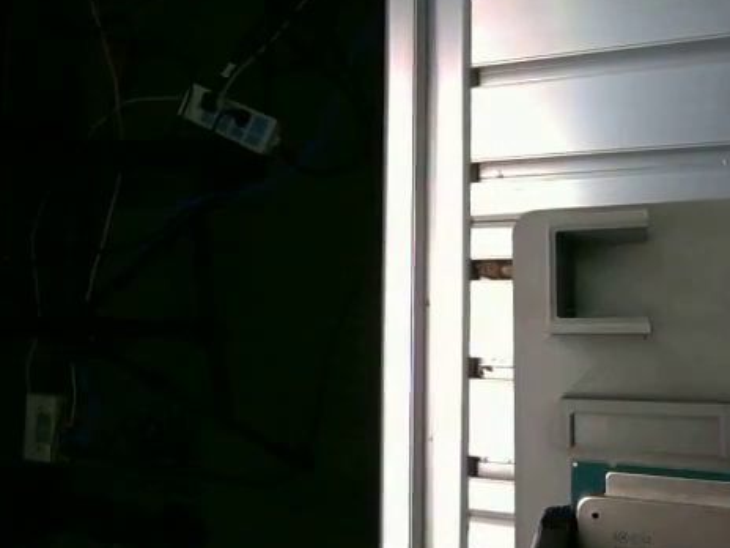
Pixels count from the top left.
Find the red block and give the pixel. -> I'd need a view that shows the red block, and this one doesn't.
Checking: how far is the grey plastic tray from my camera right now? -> 186 mm
